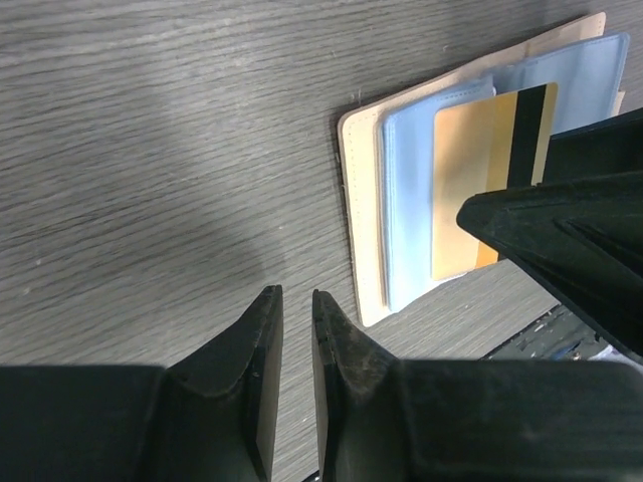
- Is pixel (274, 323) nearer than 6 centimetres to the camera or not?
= no
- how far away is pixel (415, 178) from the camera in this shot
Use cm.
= 17.7
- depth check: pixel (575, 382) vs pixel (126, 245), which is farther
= pixel (126, 245)
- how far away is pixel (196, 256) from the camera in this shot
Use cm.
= 14.3
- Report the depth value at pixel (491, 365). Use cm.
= 3.5
